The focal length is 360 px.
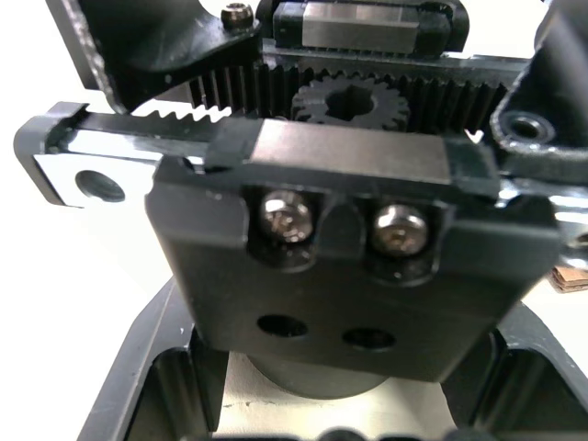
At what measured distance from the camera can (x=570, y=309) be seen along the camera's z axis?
0.10m

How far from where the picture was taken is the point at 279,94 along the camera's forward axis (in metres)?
0.07

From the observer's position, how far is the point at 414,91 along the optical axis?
0.218 ft

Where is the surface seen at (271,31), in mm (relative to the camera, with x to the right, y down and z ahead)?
(-4, -34, 65)

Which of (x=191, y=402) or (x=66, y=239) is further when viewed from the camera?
(x=66, y=239)

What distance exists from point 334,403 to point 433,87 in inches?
2.78

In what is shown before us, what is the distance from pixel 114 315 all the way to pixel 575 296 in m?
0.13

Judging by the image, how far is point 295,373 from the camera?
80 mm

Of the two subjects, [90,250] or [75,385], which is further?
[90,250]

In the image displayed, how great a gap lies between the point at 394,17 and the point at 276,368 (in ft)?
0.24

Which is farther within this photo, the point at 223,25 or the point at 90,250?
the point at 90,250

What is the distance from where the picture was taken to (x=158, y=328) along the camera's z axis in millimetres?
70

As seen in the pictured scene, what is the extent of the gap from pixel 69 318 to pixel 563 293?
137 mm

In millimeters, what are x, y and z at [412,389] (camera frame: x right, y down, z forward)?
(28, 39, 83)

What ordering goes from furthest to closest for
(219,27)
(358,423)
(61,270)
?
1. (61,270)
2. (358,423)
3. (219,27)

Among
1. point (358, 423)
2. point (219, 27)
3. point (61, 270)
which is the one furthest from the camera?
point (61, 270)

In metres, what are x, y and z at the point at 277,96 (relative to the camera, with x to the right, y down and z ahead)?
(-0.003, -0.024, 0.070)

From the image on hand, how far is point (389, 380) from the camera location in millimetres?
86

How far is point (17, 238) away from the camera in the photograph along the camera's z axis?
0.367 ft

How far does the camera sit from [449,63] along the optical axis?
0.215 ft

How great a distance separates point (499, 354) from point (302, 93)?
0.190 feet

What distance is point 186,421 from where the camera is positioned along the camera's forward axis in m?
0.08
